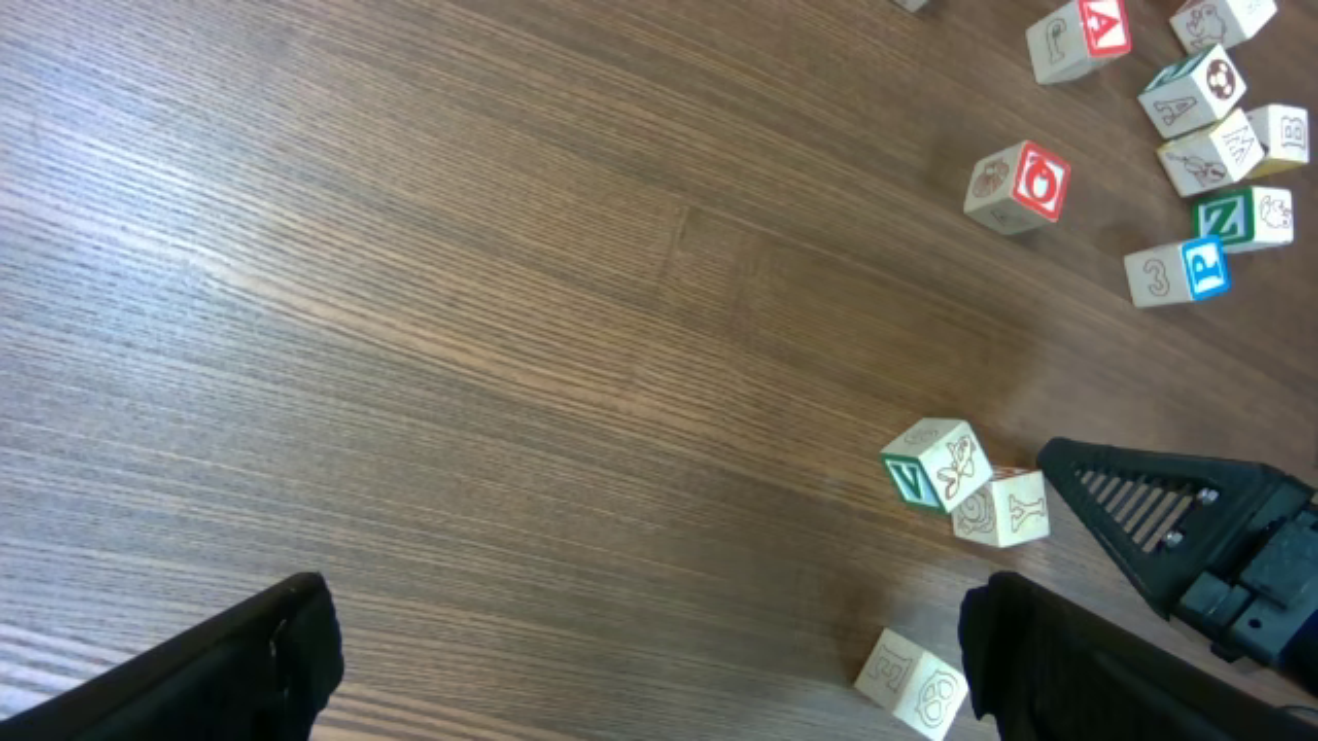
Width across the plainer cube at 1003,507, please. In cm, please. The span of the plainer cube at 1003,507 from edge to edge is 3.1 centimeters.
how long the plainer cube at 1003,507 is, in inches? The real-world length of the plainer cube at 1003,507 comes to approximately 1.7 inches.
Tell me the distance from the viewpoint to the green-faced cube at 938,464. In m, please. The green-faced cube at 938,464 appears at a camera distance of 0.284 meters.
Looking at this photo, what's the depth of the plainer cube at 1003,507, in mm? The plainer cube at 1003,507 is at a depth of 293 millimeters.
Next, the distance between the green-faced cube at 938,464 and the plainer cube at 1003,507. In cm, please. A string stretched from the green-faced cube at 938,464 to the plainer cube at 1003,507 would measure 4.0 centimeters.
